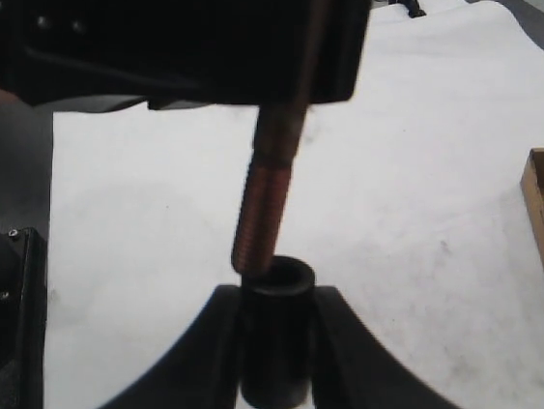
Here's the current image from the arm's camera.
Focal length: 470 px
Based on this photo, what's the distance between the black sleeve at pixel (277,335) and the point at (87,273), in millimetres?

360

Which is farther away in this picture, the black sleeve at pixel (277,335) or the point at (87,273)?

point at (87,273)

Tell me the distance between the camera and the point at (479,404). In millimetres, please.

309

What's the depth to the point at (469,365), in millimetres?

327

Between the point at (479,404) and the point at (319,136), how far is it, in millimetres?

300

